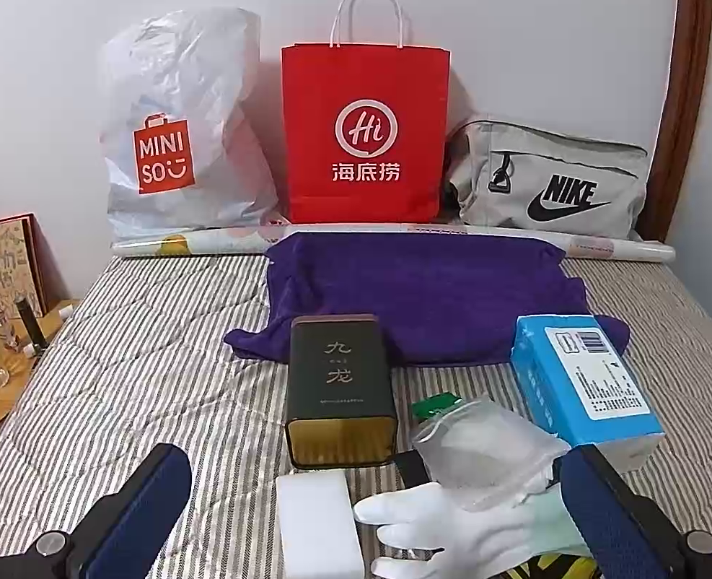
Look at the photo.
Could you estimate how far the sponge @ (318, 529) is from the camera? Tell me briefly. The range from the camera to the sponge @ (318, 529) is 26.1 centimetres.
the depth at the white glove @ (456, 532)? Tell me briefly. The white glove @ (456, 532) appears at a camera distance of 23.2 centimetres.
What is the depth value of the surface at (72, 294)? Tell me briefly. The surface at (72, 294) appears at a camera distance of 83.1 centimetres.
The surface at (662, 288) nearer to the lens than the yellow pouch @ (554, 574)? (yes/no) No.
